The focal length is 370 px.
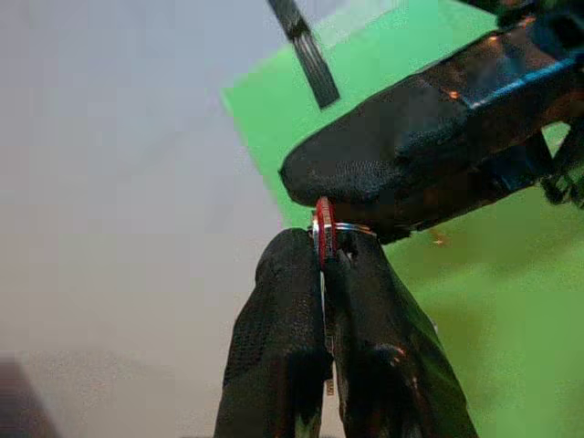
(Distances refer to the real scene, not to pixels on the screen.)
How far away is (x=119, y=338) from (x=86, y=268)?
0.261ft

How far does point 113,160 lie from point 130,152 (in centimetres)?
2.0

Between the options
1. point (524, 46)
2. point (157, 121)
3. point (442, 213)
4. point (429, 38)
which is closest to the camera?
point (524, 46)

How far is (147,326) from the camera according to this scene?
0.37 meters

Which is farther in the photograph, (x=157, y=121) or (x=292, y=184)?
(x=157, y=121)

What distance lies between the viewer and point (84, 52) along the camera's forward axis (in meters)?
0.33

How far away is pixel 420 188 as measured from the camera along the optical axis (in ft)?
0.30

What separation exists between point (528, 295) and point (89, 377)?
1.402 feet

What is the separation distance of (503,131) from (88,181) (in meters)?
0.36

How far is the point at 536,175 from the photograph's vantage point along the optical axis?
115 millimetres

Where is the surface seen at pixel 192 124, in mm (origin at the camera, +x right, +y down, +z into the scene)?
(-87, -80, 316)

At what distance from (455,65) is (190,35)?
10.84 inches

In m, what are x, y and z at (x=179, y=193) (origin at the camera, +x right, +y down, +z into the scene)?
(-0.103, -0.022, 0.331)

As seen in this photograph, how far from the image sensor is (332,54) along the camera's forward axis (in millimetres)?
277

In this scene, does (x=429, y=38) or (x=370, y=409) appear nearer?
(x=370, y=409)

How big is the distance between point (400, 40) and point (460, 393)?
0.26m

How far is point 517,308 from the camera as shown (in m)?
0.27

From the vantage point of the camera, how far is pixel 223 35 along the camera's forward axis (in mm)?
296

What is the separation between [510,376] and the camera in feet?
0.91

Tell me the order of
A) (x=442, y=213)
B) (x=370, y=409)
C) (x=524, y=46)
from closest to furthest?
1. (x=370, y=409)
2. (x=524, y=46)
3. (x=442, y=213)

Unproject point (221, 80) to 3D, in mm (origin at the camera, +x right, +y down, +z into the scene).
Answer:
(-60, -112, 302)

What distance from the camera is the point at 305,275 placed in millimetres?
76
